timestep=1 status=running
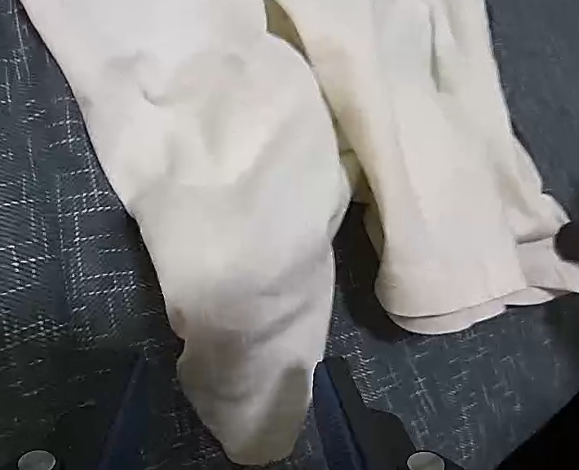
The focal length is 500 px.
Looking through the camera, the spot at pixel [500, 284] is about 7.4 inches away.
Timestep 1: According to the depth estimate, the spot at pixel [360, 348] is 7.4 inches from the camera.
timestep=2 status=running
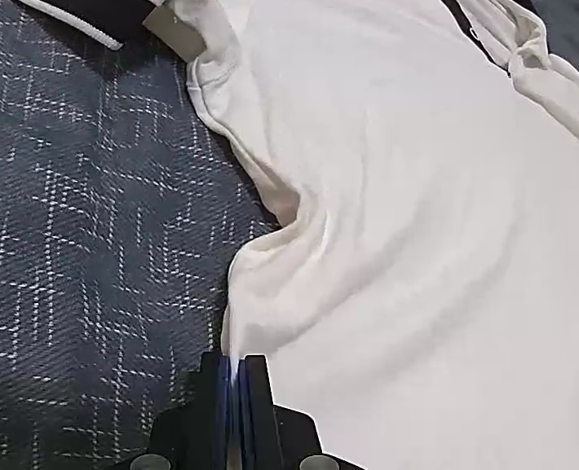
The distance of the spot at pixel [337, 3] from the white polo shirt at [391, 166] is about 3.7 inches.
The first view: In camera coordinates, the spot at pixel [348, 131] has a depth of 6.7 inches.
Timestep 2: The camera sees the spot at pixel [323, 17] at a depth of 8.6 inches.
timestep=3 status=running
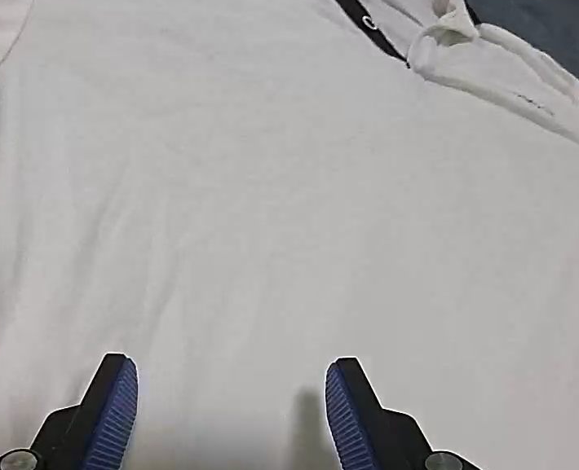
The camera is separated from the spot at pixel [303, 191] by 7.5 inches.
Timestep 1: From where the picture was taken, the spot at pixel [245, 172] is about 5.8 inches away.
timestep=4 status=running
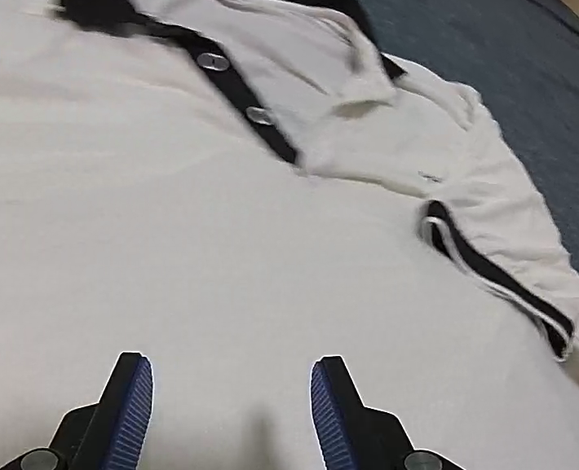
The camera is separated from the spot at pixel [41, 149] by 7.7 inches.
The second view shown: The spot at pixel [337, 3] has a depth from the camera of 9.1 inches.
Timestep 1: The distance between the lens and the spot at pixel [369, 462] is 3.0 inches.
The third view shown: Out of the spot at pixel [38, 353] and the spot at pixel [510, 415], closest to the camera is the spot at pixel [38, 353].
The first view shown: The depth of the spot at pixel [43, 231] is 5.4 inches.
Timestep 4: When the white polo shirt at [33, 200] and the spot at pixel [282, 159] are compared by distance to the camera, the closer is the white polo shirt at [33, 200].
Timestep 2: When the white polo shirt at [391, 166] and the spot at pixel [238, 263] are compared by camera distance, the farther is the white polo shirt at [391, 166].
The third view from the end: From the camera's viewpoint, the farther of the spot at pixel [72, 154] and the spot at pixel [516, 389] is the spot at pixel [516, 389].
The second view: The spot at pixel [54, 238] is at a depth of 4.6 inches.
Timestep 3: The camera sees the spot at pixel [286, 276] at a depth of 6.6 inches.
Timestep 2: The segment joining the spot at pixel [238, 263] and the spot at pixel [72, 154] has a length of 2.3 inches.
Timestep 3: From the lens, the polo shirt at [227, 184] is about 7.0 inches away.
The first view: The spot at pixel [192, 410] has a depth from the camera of 5.7 inches.
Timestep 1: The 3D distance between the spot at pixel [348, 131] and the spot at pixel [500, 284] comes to 3.4 inches.
